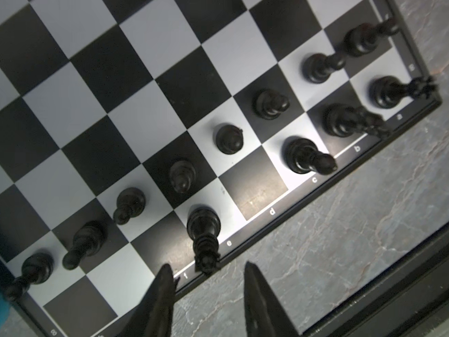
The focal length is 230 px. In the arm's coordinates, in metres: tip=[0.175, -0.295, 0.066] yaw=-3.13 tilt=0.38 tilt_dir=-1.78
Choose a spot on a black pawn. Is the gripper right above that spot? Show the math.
Black pawn: pixel (37, 268)
Going straight down, the gripper lands at: (208, 275)
Error right in the image ≈ -0.091 m
Error up in the image ≈ -0.016 m (as if seen from straight overhead; perspective puts the point's pixel above the landing spot)
Image right, in the arm's axes = (cos(yaw), sin(yaw)) = (cos(-3.13), sin(-3.13)) = (-1.000, -0.012)
Image up, in the arm's axes = (-sin(yaw), cos(yaw)) = (0.012, -1.000)
Move = error right * image right + error up * image up = -0.091 * (-1.000, -0.012) + (-0.016) * (0.012, -1.000) = (0.091, 0.017) m
New position = tip + move = (0.175, -0.295) + (0.091, 0.017) = (0.266, -0.278) m
Length of the move = sqrt(0.091^2 + 0.017^2) = 0.093 m
Lined up (within 0.02 m)? 0.093 >= 0.02, so no
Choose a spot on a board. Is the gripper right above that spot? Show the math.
Board: pixel (76, 53)
Going straight down, the gripper lands at: (208, 275)
Error right in the image ≈ -0.067 m
Error up in the image ≈ 0.093 m
Image right, in the arm's axes = (cos(yaw), sin(yaw)) = (cos(-3.13), sin(-3.13)) = (-1.000, -0.012)
Image up, in the arm's axes = (-sin(yaw), cos(yaw)) = (0.012, -1.000)
Move = error right * image right + error up * image up = -0.067 * (-1.000, -0.012) + 0.093 * (0.012, -1.000) = (0.068, -0.092) m
New position = tip + move = (0.175, -0.295) + (0.068, -0.092) = (0.243, -0.387) m
Length of the move = sqrt(0.068^2 + (-0.092)^2) = 0.114 m
Lined up (within 0.02 m)? 0.114 >= 0.02, so no
